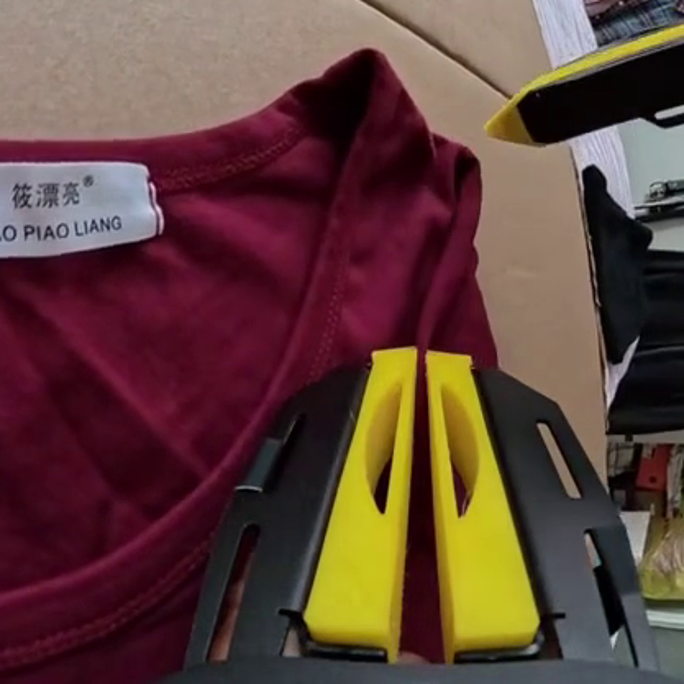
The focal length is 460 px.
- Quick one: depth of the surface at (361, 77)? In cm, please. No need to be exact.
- ~25 cm.
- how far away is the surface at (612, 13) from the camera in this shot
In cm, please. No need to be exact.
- ~207 cm.
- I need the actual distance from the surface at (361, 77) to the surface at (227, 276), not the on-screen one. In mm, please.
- ~145 mm.
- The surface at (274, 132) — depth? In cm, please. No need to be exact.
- ~24 cm.
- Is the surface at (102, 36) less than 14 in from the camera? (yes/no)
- Yes.
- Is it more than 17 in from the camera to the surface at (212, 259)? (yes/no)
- No.
